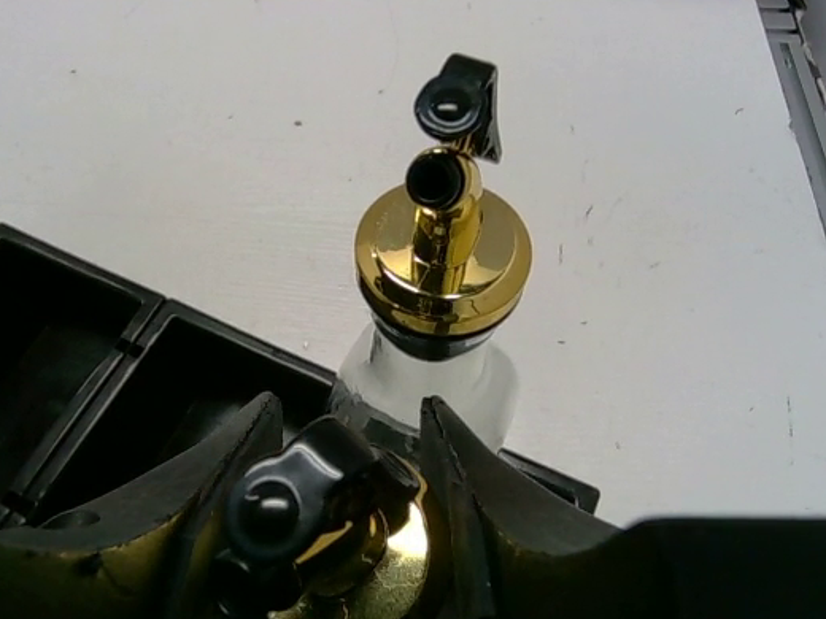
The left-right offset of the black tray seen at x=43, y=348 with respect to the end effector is 21.6 centimetres to the left.
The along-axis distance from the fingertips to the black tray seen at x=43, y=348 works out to 17.3 centimetres.
